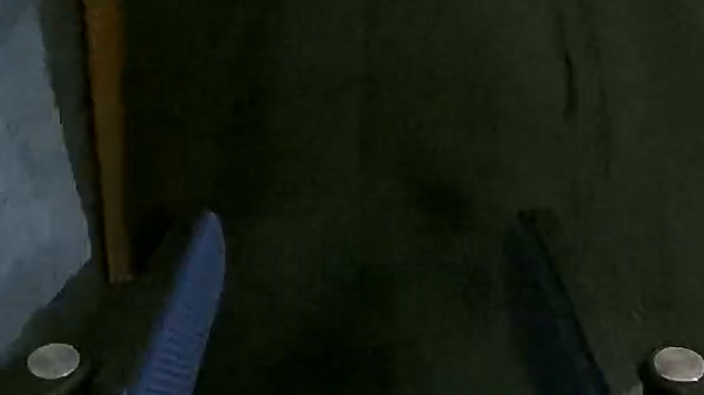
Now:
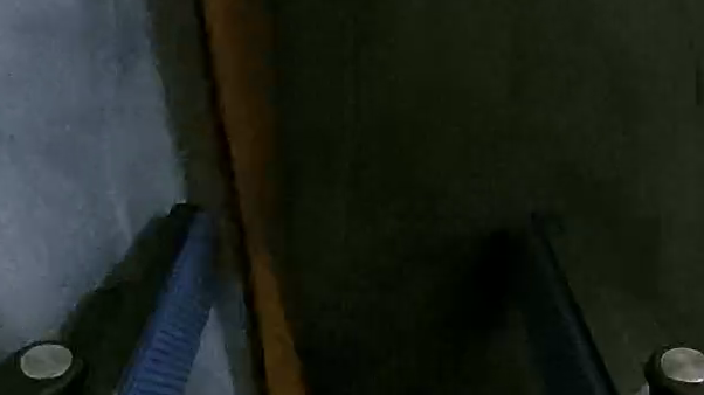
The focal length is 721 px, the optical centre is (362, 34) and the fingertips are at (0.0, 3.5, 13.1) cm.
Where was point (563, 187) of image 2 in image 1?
[430, 188]
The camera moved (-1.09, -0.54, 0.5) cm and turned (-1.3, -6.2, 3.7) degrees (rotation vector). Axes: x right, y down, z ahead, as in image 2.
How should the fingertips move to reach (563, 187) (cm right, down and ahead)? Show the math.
Same point in image 1: (430, 188)
Lens distortion: too large to triangulate
Estimated depth ≈ 12.9 cm
Right of the camera ≈ 3.8 cm
Down from the camera ≈ 2.9 cm
From the fingertips = (right, down, depth) - fingertips = (3.8, 2.9, 12.9) - (0.0, 3.5, 13.1) = (3.8, -0.6, -0.2) cm
Would closing now pinch that exact spot? maybe
